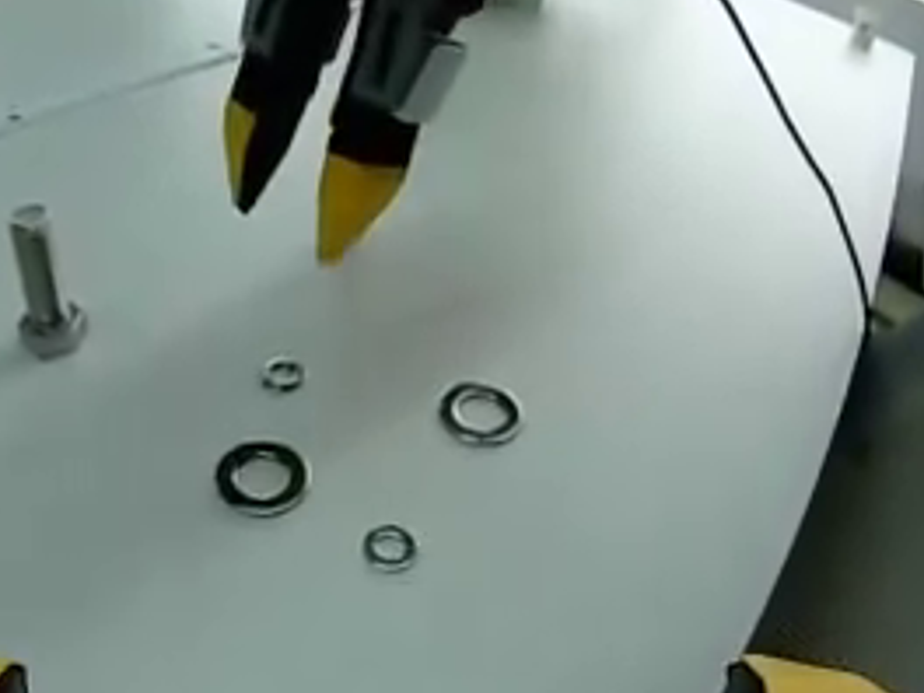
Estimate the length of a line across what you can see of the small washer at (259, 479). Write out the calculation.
Actual span ≈ 3.5 cm
Opposite edges: (215, 479), (309, 479)
Span in the image = 309 − 215 = 94 px
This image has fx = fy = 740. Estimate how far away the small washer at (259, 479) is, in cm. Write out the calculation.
Depth = focal length × actual span ÷ span in the image = 740 × 3.5 ÷ 94 = 27.6 cm
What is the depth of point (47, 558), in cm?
23.5
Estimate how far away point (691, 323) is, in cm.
36.9
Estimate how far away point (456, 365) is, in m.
0.329
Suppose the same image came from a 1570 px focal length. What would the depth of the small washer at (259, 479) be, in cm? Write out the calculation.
Depth = focal length × actual span ÷ span in the image = 1570 × 3.5 ÷ 94 = 58.5 cm
